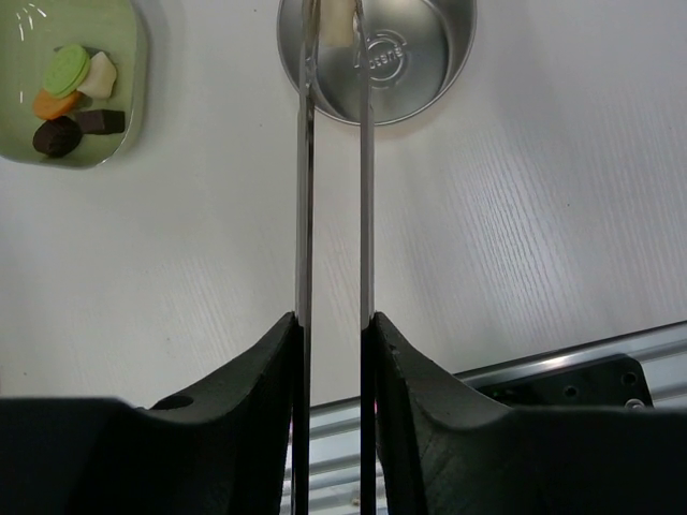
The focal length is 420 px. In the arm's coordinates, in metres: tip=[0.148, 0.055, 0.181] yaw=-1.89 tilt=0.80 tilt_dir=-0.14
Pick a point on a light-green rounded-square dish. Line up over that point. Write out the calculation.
Light-green rounded-square dish: at (37, 27)
Where the gripper would land: (377, 268)
Error right in the picture ≈ -0.272 m
Error up in the picture ≈ 0.189 m
Picture right, in the arm's axes = (cos(yaw), sin(yaw)) = (cos(-1.89), sin(-1.89)) = (-0.314, -0.949)
Picture up, in the arm's axes = (-sin(yaw), cos(yaw)) = (0.949, -0.314)
Move = error right × picture right + error up × picture up = -0.272 × (-0.314, -0.949) + 0.189 × (0.949, -0.314) = (0.265, 0.199) m
Target = tip + move = (0.148, 0.055) + (0.265, 0.199) = (0.413, 0.254) m
Length of the move = √(0.265² + 0.199²) = 0.331 m
Lined up before the move (within 0.02 m)? 0.331 ≥ 0.02, so no
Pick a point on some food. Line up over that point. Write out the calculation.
Food: at (58, 136)
Where the gripper would land: (377, 268)
Error right in the picture ≈ -0.246 m
Error up in the picture ≈ 0.100 m
Picture right, in the arm's axes = (cos(yaw), sin(yaw)) = (cos(-1.89), sin(-1.89)) = (-0.314, -0.949)
Picture up, in the arm's axes = (-sin(yaw), cos(yaw)) = (0.949, -0.314)
Move = error right × picture right + error up × picture up = -0.246 × (-0.314, -0.949) + 0.100 × (0.949, -0.314) = (0.172, 0.202) m
Target = tip + move = (0.148, 0.055) + (0.172, 0.202) = (0.320, 0.257) m
Length of the move = √(0.172² + 0.202²) = 0.265 m
Lined up before the move (within 0.02 m)? 0.265 ≥ 0.02, so no
